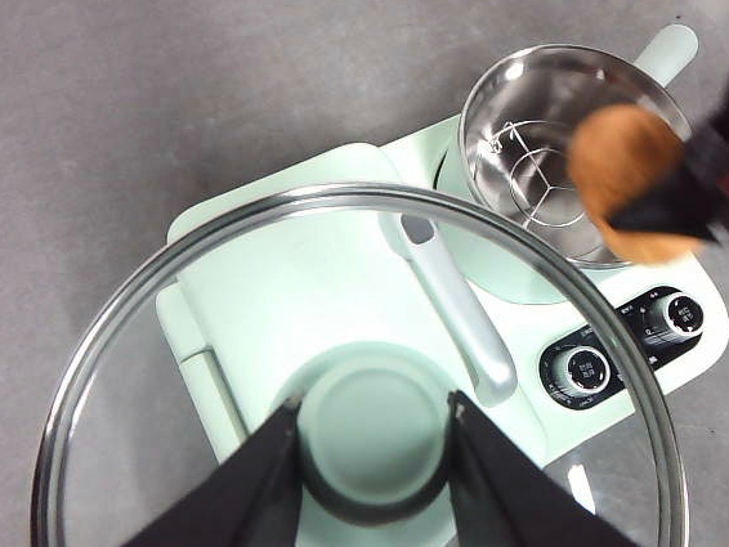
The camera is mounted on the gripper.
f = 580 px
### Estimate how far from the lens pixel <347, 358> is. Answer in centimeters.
11cm.

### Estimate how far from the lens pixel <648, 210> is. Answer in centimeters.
29cm.

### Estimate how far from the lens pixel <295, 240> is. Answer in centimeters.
39cm.

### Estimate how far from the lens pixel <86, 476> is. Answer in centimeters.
41cm.

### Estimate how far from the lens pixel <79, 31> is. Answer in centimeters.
53cm.

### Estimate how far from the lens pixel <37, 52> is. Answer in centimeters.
52cm.

